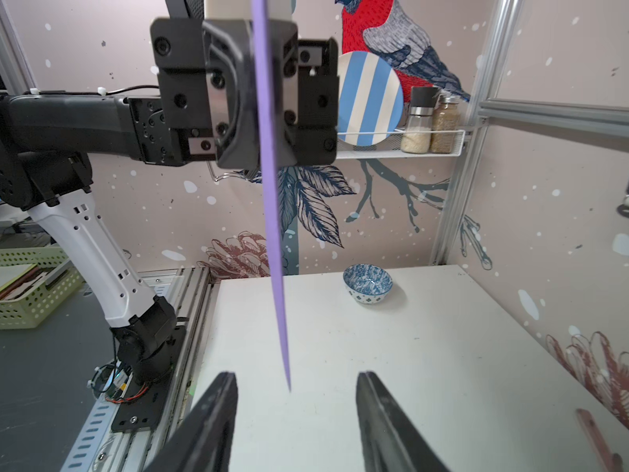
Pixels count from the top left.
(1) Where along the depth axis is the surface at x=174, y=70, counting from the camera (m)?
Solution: 0.130
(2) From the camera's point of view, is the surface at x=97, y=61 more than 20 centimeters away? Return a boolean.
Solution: True
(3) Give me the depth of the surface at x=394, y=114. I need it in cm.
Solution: 63.2
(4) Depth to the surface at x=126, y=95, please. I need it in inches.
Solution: 9.2
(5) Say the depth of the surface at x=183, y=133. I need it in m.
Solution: 0.151
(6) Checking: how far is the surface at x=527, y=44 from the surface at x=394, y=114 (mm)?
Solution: 290
